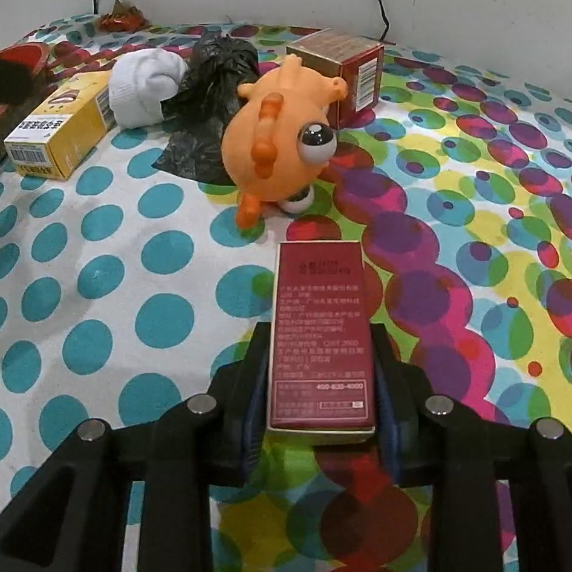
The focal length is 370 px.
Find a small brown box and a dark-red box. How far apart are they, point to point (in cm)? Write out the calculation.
Small brown box: at (353, 58), depth: about 18.5 cm
Dark-red box: at (319, 372), depth: about 9.4 cm
Offset in the image plane: about 13.3 cm
Depth offset = 18.5 - 9.4 = 9.1 cm
Total distance = sqrt(offset in the image plane^2 + depth offset^2) = sqrt(13.3^2 + 9.1^2) = 16.1 cm
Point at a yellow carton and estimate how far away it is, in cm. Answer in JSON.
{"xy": [51, 143], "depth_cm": 16.7}
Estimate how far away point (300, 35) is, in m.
0.31
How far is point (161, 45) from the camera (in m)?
0.31
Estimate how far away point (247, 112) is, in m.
0.14
